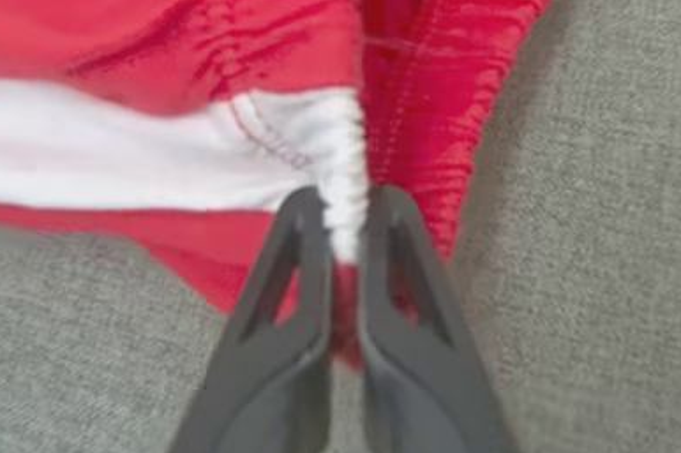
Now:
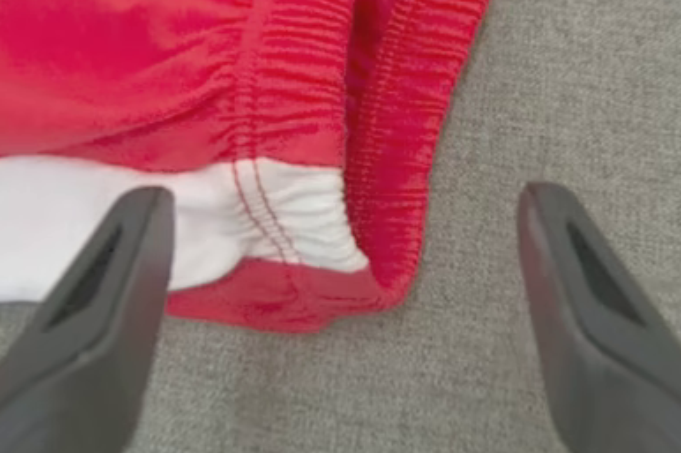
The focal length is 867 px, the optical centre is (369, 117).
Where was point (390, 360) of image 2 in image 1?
hidden
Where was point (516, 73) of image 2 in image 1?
[635, 57]
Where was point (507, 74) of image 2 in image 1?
[623, 59]
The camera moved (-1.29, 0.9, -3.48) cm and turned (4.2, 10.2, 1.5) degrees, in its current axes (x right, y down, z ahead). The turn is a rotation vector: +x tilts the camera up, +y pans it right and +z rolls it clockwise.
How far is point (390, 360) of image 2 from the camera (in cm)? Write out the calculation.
Match in image 1: hidden, so can't triangulate
Depth ≈ 15.1 cm
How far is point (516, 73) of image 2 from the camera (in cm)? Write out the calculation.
Match in image 1: (635, 57)
Lens distortion: small
Corrected for the turn = (635, 57) rotated by (-4.2, -10.2, -1.5) degrees = (472, 117)
Shift in x = 472 - 516 = -44 px
Pixels from centre = 472 - 369 = 103 px
Depth = (focal length * move right - pixels from centre * move ahead) / shift = (867 * (-1.29) - 103 * (-3.48)) / (-44) = (-1118.43 - (-358.44)) / (-44) = -759.99 / (-44) = 17.3 cm
